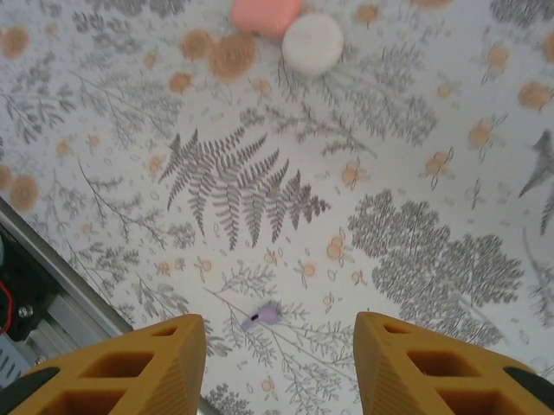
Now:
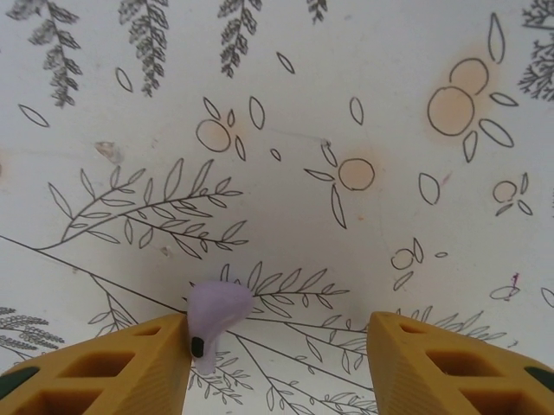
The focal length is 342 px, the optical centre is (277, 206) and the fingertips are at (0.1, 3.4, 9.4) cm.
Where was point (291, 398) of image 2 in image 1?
[291, 365]
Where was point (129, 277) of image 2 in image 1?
[239, 305]
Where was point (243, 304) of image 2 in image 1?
[275, 317]
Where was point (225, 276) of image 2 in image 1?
[269, 305]
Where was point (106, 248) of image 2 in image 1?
[233, 293]
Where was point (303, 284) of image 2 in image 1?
[294, 309]
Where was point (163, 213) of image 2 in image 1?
[252, 281]
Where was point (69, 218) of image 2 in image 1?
[225, 283]
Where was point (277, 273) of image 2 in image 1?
[286, 304]
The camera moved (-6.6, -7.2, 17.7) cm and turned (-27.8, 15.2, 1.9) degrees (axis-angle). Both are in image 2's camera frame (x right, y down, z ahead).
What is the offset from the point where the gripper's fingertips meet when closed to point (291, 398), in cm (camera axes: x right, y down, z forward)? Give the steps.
Same point in image 1: (291, 365)
Lens distortion: small
Without the rotation = (291, 365) rotated by (27.8, -15.2, -1.9) degrees = (202, 190)
Parallax in y = 190 - 398 = -208 px
Pixels from centre = 190 - 206 = -16 px
Depth = (focal length · move down - pixels from centre · move ahead) / parallax = (342 · (-7.2) - (-16) · 17.7) / (-208) = (-2462.4 - (-283.2)) / (-208) = -2179.2 / (-208) = 10.5 cm
Right of the camera = (x - centre x) · depth / focal length = (291 - 277) · 10.5 / 342 = 0.4 cm
Down from the camera = (y - centre y) · depth / focal length = (398 - 206) · 10.5 / 342 = 5.9 cm
Offset = (right, down, depth) - fingertips = (0.4, 5.9, 10.5) - (0.1, 3.4, 9.4) = (0.3, 2.5, 1.1) cm
Between the fingers? no
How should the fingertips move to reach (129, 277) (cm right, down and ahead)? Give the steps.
Same point in image 1: (239, 305)
Lens distortion: small
Without the rotation = (239, 305) rotated by (27.8, -15.2, -1.9) degrees = (143, 138)
Parallax in y = 138 - 277 = -139 px
Pixels from centre = 138 - 206 = -68 px
Depth = (focal length · move down - pixels from centre · move ahead) / parallax = (342 · (-7.2) - (-68) · 17.7) / (-139) = (-2462.4 - (-1203.6)) / (-139) = -1258.8 / (-139) = 9.1 cm
Right of the camera = (x - centre x) · depth / focal length = (129 - 277) · 9.1 / 342 = -3.9 cm
Down from the camera = (y - centre y) · depth / focal length = (277 - 206) · 9.1 / 342 = 1.9 cm
Offset = (right, down, depth) - fingertips = (-3.9, 1.9, 9.1) - (0.1, 3.4, 9.4) = (-4.0, -1.5, -0.3) cm
Between the fingers? maybe
